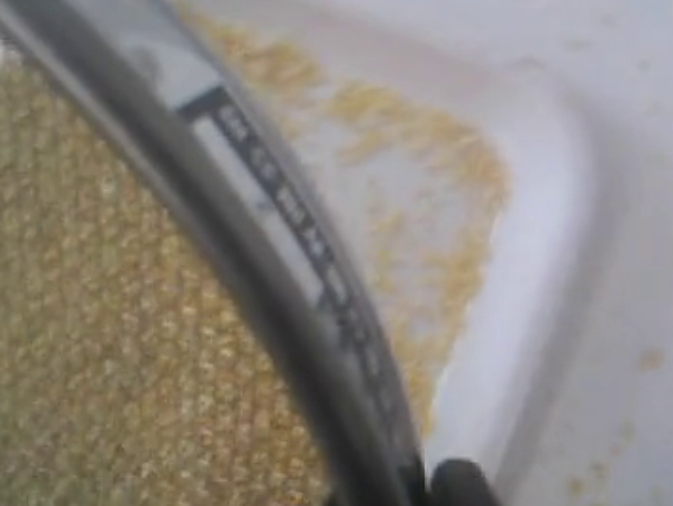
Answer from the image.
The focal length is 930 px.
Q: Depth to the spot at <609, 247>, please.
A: 0.190 m.
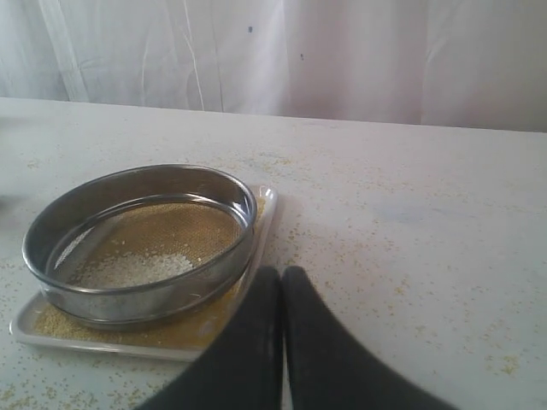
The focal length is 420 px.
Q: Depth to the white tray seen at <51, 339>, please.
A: 0.344 m.
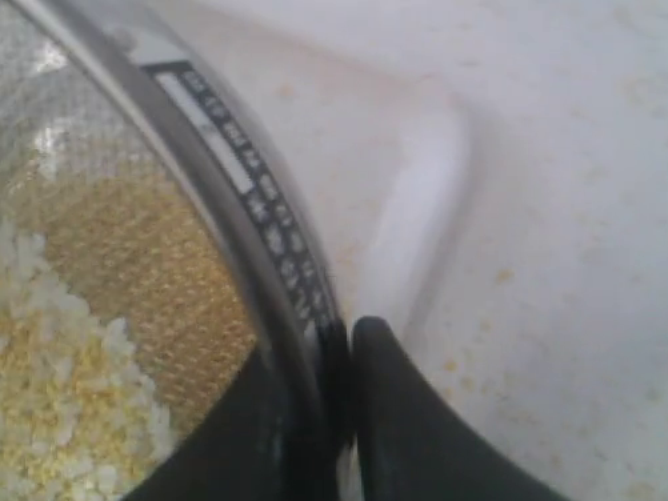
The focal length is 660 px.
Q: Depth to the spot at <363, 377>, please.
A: 0.095 m.
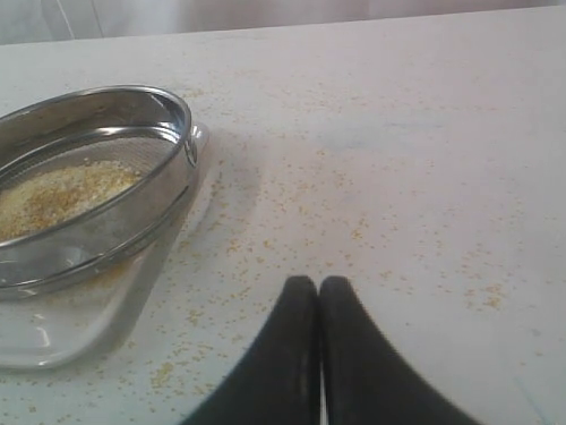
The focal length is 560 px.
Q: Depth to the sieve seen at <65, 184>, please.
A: 0.437 m.
